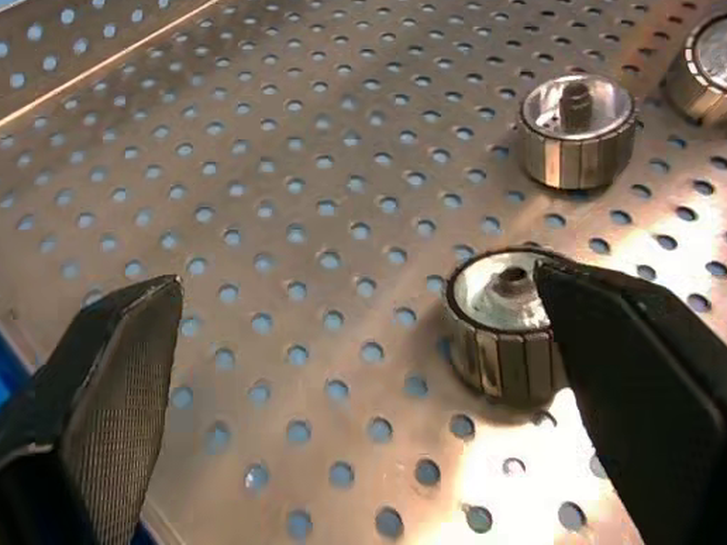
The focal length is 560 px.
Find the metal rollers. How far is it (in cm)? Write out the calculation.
Location: (507, 320)
Endpoints: (494, 251), (510, 404)
Apparent span = √((510 − 494)² + (404 − 251)²) = 154 px
True span ≈ 4.4 cm
Distance = focal length × true span / apparent span = 560 × 4.4 / 154 = 16.0 cm
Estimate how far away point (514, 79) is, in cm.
24.5
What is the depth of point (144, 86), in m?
0.260
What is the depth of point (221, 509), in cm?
14.7
